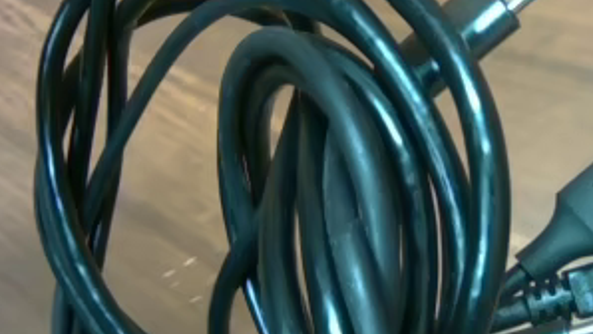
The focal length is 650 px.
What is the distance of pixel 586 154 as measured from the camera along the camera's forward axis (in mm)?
276

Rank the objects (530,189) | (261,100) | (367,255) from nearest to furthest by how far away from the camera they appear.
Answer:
(367,255)
(261,100)
(530,189)

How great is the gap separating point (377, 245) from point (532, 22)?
11.02 inches

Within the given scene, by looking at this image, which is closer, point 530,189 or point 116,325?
point 116,325

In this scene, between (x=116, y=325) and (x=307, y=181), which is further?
(x=116, y=325)

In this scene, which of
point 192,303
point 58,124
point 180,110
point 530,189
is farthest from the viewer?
point 180,110

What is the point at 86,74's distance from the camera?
156 millimetres

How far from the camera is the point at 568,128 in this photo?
28.5cm

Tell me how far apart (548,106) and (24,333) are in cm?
26.9

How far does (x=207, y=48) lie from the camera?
0.381 m

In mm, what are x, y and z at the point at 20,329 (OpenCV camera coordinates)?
(-128, 77, 323)

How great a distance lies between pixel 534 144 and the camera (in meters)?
0.286

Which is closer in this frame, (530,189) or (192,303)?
(530,189)

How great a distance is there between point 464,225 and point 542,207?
0.207 m

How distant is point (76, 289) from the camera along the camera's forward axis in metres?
0.128

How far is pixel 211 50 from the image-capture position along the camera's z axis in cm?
37.9

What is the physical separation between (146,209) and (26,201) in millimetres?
70

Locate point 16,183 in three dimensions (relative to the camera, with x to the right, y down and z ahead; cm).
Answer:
(-14.6, 1.0, 37.2)

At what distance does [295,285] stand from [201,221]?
9.64 inches

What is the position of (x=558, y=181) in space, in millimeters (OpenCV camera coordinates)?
(116, 6, 273)

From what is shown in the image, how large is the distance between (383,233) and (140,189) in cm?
28.0

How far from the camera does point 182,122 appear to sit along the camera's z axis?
0.359 m

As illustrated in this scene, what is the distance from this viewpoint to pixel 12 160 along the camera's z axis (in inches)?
15.06
